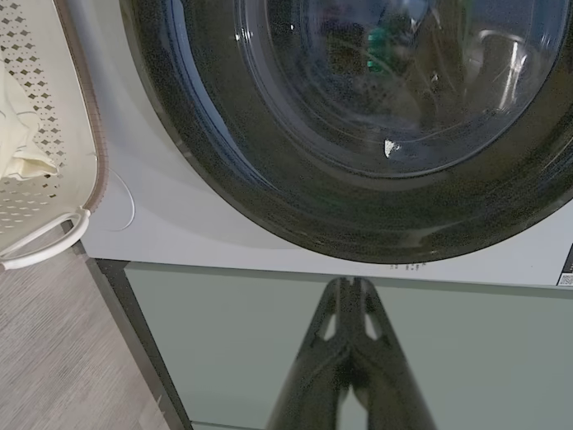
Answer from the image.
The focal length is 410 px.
Query: When you look at this picture and think about how far things are from the camera, which would you say is nearer, the spot at pixel (143, 111) or the spot at pixel (256, 293)?
Result: the spot at pixel (143, 111)
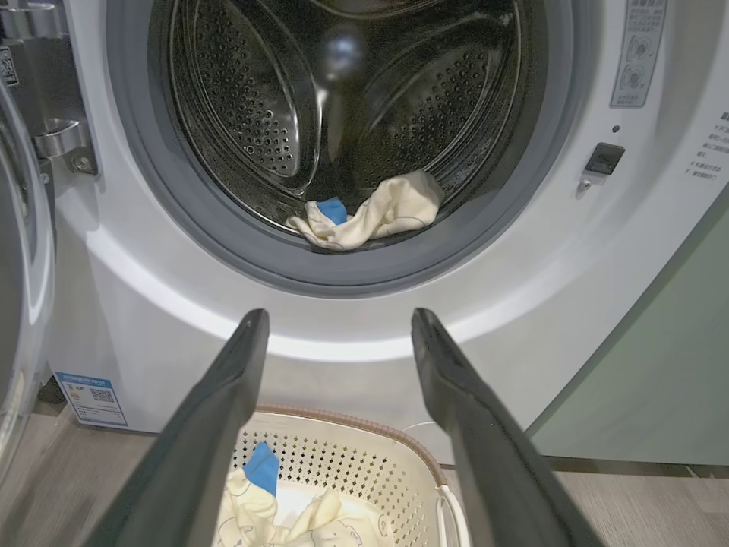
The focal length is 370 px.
Query: When you look at this picture and think about how far things are from the camera, which would you say is nearer, the spot at pixel (542, 80) or the spot at pixel (87, 398)?
Result: the spot at pixel (542, 80)
